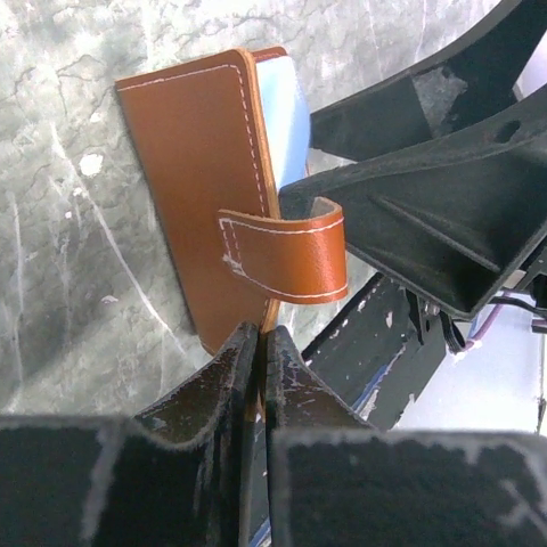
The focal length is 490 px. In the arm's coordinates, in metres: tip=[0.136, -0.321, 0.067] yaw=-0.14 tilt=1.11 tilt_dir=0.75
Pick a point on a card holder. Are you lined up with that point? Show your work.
Card holder: at (256, 261)
Spot straight below the gripper: (144, 310)
Error right in the image: about -0.001 m
Error up in the image: about 0.021 m
Image right, in the arm's axes = (cos(yaw), sin(yaw)) = (cos(-0.14), sin(-0.14)) = (0.990, -0.140)
Image up, in the arm's axes = (-sin(yaw), cos(yaw)) = (0.140, 0.990)
Move = error right * image right + error up * image up = -0.001 * (0.990, -0.140) + 0.021 * (0.140, 0.990) = (0.002, 0.021) m
Target = tip + move = (0.136, -0.321) + (0.002, 0.021) = (0.138, -0.300) m
Distance to move = sqrt(0.002^2 + 0.021^2) = 0.021 m
Lined up (within 0.02 m)? 0.021 >= 0.02, so no
